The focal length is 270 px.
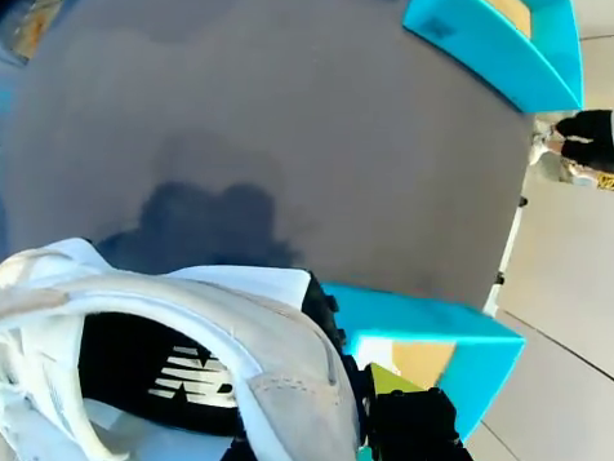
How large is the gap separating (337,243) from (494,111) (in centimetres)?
36.5

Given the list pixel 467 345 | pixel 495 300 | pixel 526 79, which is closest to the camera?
pixel 526 79

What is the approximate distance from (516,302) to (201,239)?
61.61 inches

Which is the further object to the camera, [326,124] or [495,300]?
[495,300]

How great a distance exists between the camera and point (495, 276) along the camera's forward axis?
42.3cm

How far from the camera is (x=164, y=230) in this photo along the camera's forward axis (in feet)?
1.020

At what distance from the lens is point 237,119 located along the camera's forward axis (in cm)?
30.5

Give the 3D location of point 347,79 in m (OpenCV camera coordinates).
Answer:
(0.046, -0.201, 0.317)

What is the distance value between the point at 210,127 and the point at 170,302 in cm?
28.0

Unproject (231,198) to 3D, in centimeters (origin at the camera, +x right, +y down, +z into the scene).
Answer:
(-9.2, -4.0, 32.1)

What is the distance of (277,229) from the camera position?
1.107ft

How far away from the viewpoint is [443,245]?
1.265 ft

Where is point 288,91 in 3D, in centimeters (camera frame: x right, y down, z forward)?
(-2.9, -17.5, 30.9)

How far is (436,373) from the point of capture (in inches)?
17.02

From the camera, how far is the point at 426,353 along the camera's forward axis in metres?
0.415

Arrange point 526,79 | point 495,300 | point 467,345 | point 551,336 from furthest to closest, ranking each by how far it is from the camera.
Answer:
point 495,300 > point 551,336 > point 467,345 > point 526,79

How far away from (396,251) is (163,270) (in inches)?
12.71

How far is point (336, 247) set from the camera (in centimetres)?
35.5

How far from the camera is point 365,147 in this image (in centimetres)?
33.8

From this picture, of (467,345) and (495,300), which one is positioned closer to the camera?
(467,345)

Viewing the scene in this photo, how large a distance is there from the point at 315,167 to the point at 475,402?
1.505 feet

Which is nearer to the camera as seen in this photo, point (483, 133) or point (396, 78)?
point (396, 78)

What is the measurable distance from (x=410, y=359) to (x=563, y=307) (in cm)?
112.8
